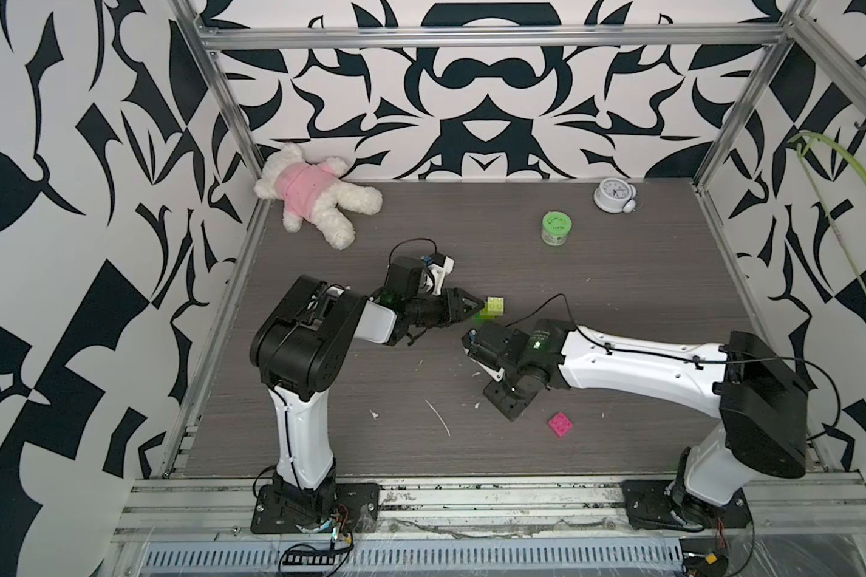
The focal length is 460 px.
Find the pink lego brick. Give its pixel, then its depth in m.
(560, 424), 0.821 m
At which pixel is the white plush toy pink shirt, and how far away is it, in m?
(307, 190), 1.080 m
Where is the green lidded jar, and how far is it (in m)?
(556, 225), 1.080 m
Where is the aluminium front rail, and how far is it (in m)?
(153, 510), 0.765 m
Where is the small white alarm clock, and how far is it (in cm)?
(616, 195), 115.6 cm
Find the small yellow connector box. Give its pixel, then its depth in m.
(701, 559), 0.716 m
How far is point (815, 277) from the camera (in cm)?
88.3
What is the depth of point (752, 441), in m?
0.440
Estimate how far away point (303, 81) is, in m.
1.039
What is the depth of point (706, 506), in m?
0.644
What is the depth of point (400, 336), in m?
0.792
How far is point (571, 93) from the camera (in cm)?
108.5
